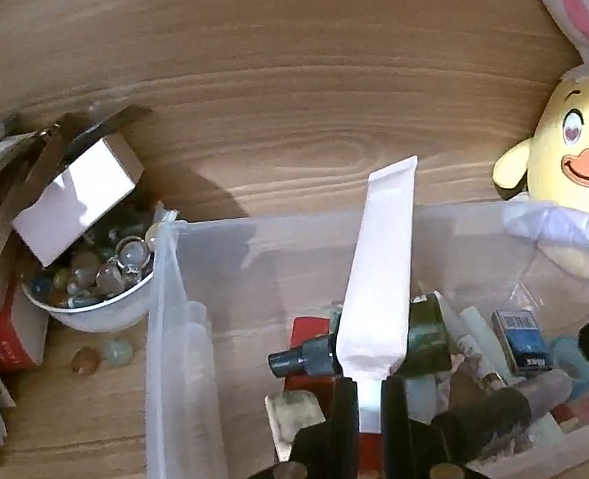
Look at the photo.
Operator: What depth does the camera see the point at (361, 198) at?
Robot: roughly 13.8 in
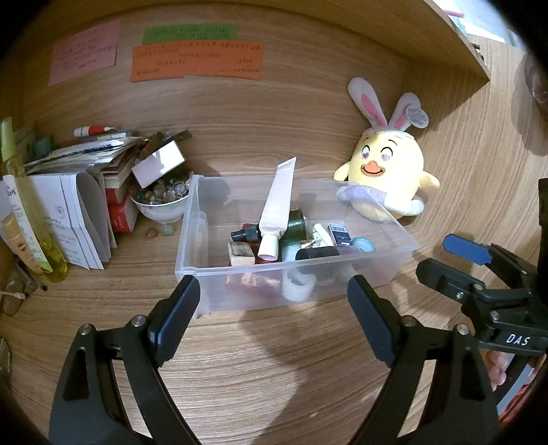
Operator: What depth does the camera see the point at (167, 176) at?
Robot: roughly 10.8 in
